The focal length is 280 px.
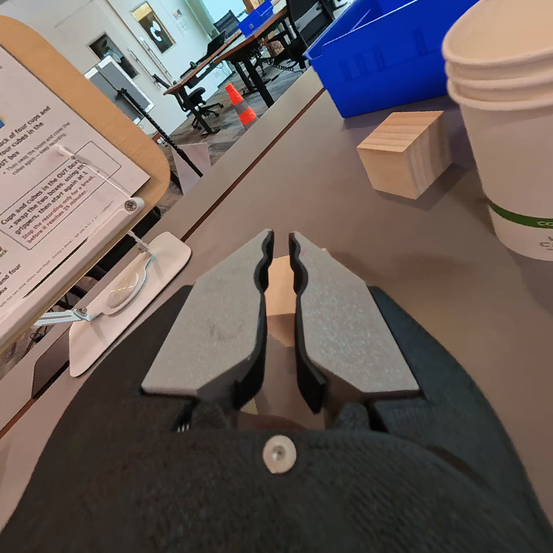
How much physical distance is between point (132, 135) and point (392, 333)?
36.0 centimetres

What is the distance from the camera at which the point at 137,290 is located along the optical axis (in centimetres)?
42.0

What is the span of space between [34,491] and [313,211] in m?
0.296

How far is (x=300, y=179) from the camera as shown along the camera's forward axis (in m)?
0.373

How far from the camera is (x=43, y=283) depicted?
284mm

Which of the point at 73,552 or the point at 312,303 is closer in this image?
the point at 73,552

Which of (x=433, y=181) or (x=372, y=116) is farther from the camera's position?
(x=372, y=116)

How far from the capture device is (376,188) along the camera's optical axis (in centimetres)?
27.5

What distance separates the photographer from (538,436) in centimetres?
12.7

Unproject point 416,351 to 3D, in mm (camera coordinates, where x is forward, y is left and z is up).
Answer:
(74, -37, -19)

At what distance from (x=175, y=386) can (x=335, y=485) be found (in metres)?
0.039

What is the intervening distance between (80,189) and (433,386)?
36.1cm

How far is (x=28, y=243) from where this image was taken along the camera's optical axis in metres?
0.289

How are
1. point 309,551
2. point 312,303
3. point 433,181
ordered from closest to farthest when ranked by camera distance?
point 309,551
point 312,303
point 433,181

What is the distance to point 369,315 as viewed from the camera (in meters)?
0.084

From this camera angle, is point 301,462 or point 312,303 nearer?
point 301,462

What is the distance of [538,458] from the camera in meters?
0.123

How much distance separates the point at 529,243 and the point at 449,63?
0.366 ft

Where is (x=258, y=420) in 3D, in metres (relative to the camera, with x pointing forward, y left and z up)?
(0.205, 0.012, -0.100)

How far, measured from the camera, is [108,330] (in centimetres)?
40.3

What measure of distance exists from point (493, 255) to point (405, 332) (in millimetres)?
150

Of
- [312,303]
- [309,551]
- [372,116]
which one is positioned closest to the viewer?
[309,551]

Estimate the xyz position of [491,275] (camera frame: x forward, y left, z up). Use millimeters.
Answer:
(174, -136, 2)
